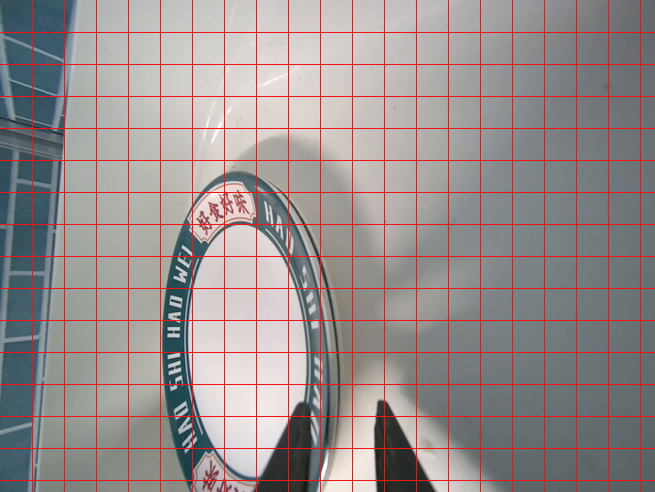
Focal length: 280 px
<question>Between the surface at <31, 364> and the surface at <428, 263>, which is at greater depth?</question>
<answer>the surface at <31, 364></answer>
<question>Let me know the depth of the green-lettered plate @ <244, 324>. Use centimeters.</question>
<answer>16.1 centimeters</answer>
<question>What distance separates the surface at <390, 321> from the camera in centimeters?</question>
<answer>10.3 centimeters</answer>
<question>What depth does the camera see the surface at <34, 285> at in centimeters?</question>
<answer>43.3 centimeters</answer>
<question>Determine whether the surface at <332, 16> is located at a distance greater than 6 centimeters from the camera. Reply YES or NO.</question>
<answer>YES</answer>
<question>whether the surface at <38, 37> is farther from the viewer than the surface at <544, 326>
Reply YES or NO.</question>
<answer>YES</answer>
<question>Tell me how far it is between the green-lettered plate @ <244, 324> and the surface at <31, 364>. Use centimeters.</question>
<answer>50.0 centimeters</answer>
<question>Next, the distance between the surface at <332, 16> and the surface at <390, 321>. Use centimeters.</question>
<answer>11.9 centimeters</answer>
